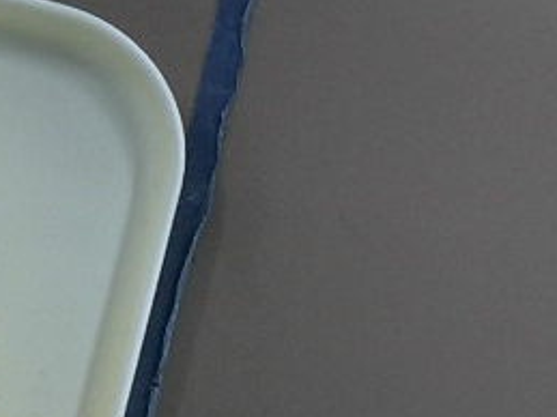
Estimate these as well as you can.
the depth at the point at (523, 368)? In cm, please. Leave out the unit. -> 26.8
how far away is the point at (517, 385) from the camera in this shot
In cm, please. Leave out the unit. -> 26.8
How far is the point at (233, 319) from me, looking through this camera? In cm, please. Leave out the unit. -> 25.9
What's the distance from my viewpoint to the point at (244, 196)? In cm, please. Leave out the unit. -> 26.0
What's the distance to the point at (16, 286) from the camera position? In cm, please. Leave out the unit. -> 25.1
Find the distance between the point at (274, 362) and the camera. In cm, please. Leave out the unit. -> 26.0
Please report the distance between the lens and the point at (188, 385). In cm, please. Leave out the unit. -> 25.7
